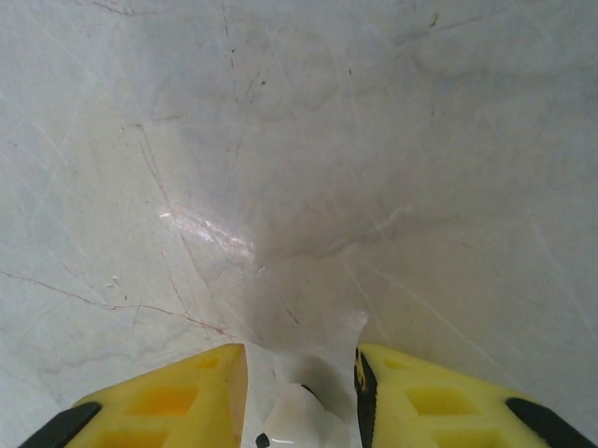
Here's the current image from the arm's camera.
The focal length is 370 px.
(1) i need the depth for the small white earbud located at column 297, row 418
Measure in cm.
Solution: Roughly 9.1 cm
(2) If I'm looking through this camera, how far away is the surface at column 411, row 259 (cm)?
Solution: Roughly 7.9 cm
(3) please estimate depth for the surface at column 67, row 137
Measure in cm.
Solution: Roughly 9.5 cm
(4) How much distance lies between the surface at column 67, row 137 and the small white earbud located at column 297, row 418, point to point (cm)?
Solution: Roughly 9.3 cm
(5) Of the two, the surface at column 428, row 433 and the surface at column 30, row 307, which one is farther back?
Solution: The surface at column 30, row 307
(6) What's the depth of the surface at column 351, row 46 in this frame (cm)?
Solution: Roughly 6.8 cm
